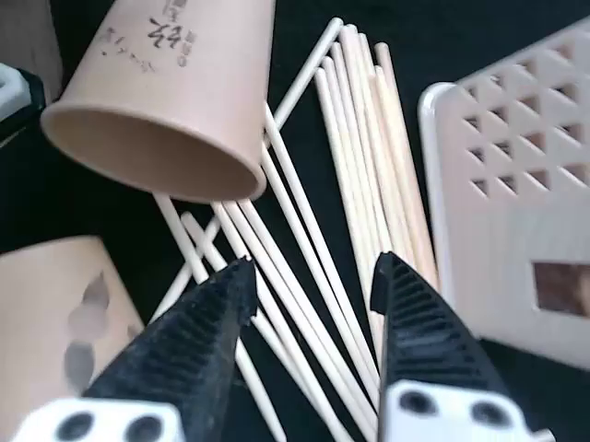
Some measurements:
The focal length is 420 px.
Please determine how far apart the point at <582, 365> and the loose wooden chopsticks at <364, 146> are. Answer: 0.134 m
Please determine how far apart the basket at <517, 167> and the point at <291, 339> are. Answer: 0.131 m
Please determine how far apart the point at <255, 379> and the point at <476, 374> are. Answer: 0.136 m
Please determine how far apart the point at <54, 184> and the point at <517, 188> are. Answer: 0.203 m
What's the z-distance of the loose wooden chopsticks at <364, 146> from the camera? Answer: 0.220 m
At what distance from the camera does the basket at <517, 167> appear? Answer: 0.186 m
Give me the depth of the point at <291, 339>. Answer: 0.207 m
